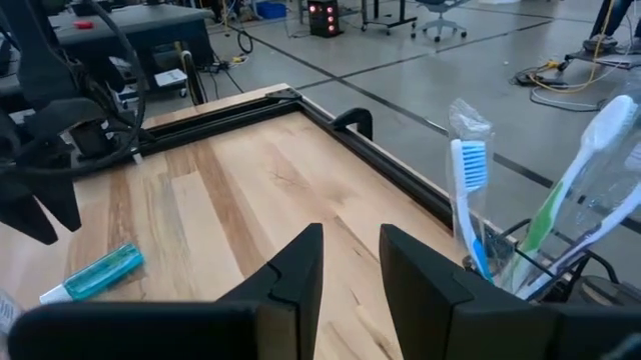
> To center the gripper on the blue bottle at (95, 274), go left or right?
left
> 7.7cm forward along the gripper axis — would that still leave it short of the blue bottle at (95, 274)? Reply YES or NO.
YES
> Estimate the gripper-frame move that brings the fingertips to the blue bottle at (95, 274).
left 24.5cm / down 15.4cm / forward 18.4cm
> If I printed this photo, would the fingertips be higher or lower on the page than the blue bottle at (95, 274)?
higher
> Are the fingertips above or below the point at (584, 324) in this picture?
above
